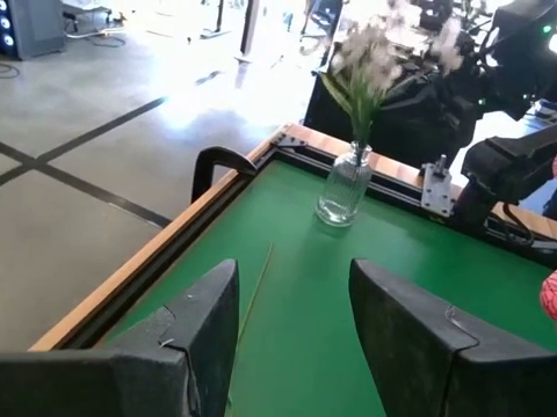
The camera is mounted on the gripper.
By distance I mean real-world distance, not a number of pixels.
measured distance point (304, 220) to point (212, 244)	15.8 centimetres
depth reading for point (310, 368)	38.9 centimetres
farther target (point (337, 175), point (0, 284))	point (0, 284)
